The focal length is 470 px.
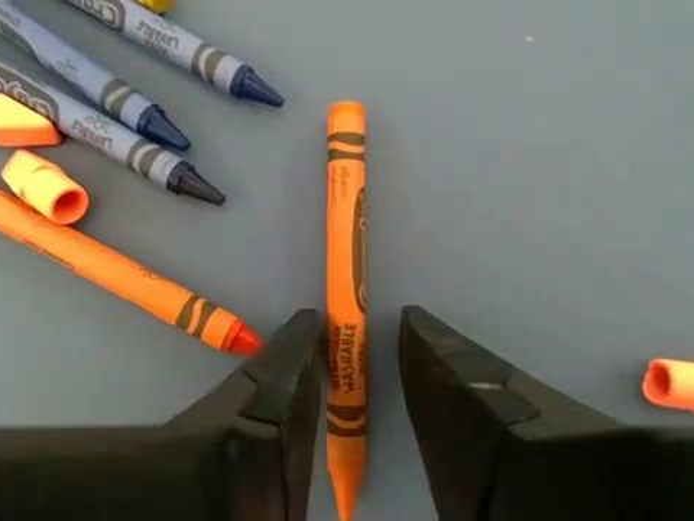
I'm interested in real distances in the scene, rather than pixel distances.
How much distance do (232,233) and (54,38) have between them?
6.4cm

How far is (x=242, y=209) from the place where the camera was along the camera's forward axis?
111 mm

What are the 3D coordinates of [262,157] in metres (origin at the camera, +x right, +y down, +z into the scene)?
(-0.021, -0.025, 0.113)

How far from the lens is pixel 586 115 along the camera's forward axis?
11.7cm

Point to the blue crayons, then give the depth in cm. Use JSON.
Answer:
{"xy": [100, 91], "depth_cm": 10.6}

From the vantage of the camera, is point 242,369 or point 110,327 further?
point 110,327

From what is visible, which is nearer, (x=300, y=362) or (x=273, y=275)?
(x=300, y=362)

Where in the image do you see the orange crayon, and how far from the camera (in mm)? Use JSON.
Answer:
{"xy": [346, 275], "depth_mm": 103}

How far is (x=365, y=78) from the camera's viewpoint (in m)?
0.115

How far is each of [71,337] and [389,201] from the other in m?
0.082

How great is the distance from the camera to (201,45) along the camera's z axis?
108 millimetres

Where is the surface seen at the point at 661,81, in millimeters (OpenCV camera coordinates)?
(76, -43, 118)

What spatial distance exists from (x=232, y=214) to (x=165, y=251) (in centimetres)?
1.8

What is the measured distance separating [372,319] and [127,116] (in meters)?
0.074

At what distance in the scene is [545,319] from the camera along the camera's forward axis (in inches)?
4.39

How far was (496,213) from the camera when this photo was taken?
0.372 ft

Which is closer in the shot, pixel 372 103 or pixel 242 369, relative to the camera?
pixel 242 369

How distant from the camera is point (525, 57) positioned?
118 millimetres

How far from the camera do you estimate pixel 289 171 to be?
112 mm
